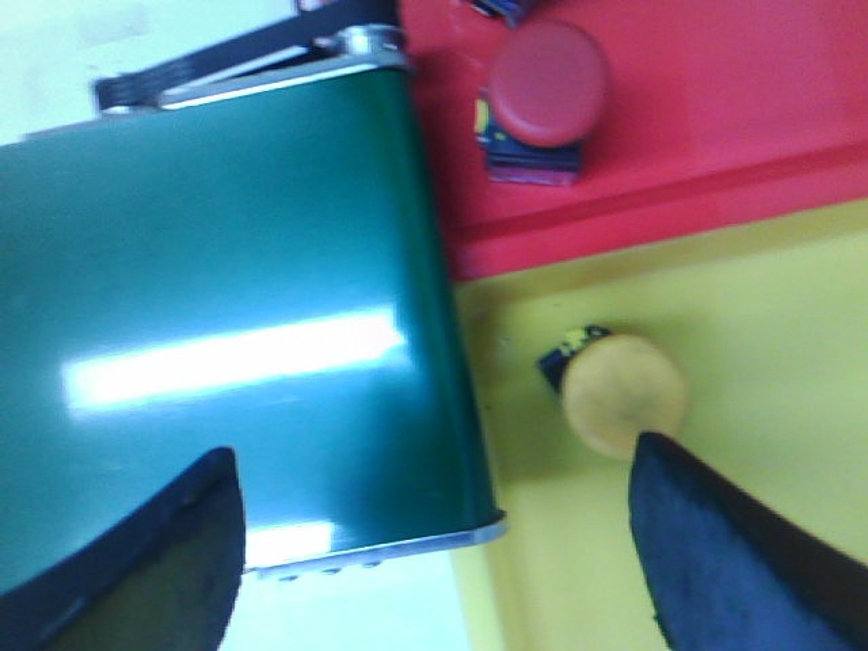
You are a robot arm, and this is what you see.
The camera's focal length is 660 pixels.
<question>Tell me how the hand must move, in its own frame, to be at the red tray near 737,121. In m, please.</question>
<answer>0.128 to the right; 0.047 up; 0.193 forward</answer>
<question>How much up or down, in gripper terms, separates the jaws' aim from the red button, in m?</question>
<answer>0.067 up</answer>
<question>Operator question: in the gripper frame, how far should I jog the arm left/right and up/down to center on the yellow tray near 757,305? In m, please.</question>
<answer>0.136 to the right; 0.026 down</answer>
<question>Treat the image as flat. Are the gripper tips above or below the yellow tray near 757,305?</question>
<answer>below</answer>
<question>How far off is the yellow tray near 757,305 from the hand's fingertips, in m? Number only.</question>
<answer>0.215</answer>
